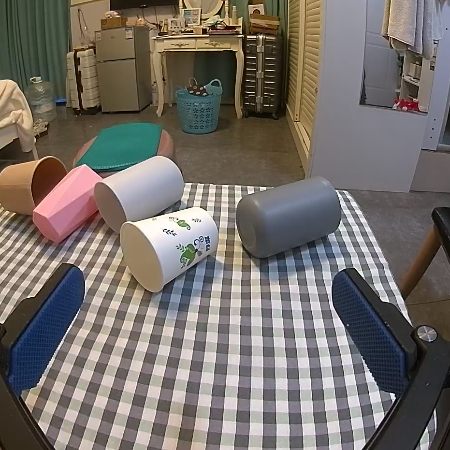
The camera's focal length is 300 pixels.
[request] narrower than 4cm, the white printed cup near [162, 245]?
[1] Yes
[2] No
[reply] [2] No
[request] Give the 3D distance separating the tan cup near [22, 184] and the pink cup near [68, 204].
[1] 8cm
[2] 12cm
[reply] [1] 8cm
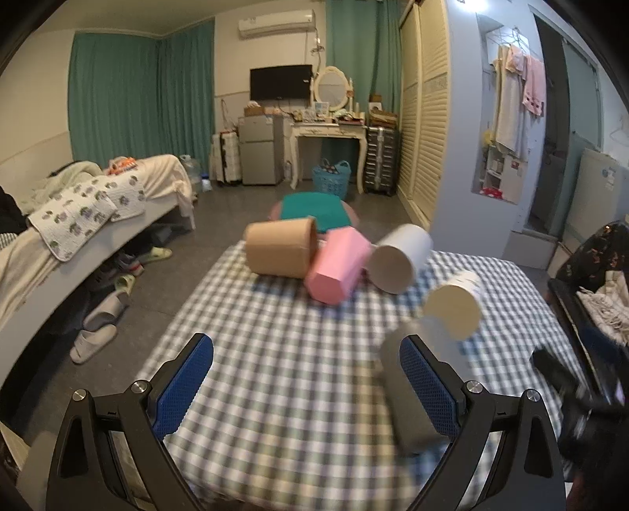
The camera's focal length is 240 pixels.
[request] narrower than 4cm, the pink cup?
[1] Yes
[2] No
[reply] [2] No
